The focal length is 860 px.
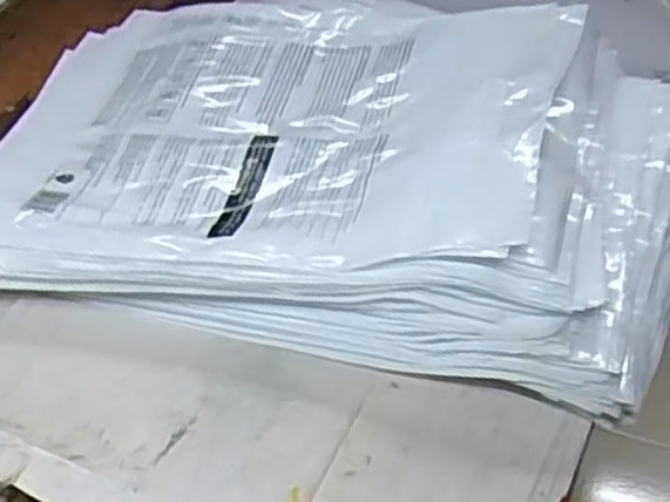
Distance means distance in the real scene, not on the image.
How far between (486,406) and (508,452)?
0.106 feet

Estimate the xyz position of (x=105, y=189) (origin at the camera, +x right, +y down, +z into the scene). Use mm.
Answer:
(-178, -47, 668)

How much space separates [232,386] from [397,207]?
164 millimetres

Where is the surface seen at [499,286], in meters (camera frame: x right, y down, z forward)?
(0.100, 0.022, 0.525)

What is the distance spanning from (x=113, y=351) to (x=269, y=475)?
14.6cm

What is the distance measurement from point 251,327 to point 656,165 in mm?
318

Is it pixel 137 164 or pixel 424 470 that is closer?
pixel 424 470

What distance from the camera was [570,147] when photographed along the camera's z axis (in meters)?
0.605

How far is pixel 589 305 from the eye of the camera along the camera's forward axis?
0.520 m

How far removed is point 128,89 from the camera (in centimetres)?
77.6

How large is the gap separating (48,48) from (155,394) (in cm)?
45.1

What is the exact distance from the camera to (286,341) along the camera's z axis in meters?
0.575

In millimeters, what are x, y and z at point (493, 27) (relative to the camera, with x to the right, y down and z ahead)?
(126, -177, 697)

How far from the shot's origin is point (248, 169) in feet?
2.145

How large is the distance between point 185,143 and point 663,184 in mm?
362

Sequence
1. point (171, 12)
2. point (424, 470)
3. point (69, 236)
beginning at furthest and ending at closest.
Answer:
point (171, 12) → point (69, 236) → point (424, 470)

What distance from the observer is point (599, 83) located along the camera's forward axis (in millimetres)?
674

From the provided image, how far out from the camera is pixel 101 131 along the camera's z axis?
2.389 feet

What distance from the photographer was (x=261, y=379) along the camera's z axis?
0.566m

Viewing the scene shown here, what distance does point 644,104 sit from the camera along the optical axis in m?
0.666

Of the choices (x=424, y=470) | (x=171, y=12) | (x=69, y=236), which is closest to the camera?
(x=424, y=470)

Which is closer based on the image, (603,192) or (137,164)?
(603,192)

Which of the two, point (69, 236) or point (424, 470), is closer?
point (424, 470)
